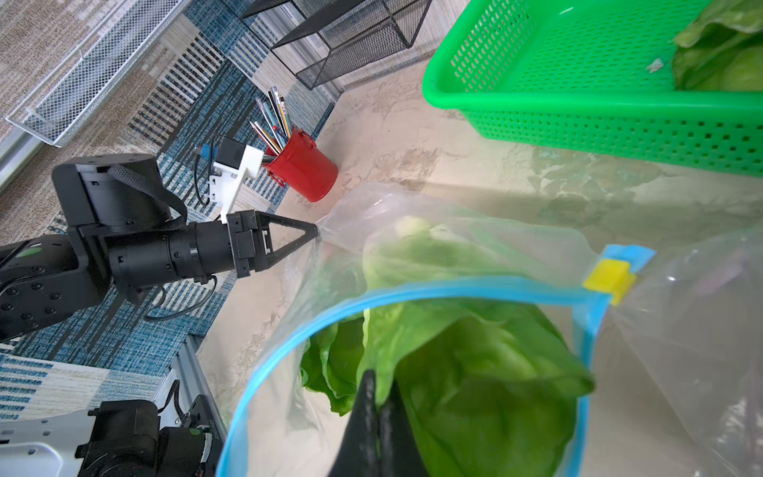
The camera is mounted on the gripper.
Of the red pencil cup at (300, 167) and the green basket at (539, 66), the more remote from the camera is the red pencil cup.
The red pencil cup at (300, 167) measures 11.2 cm across.
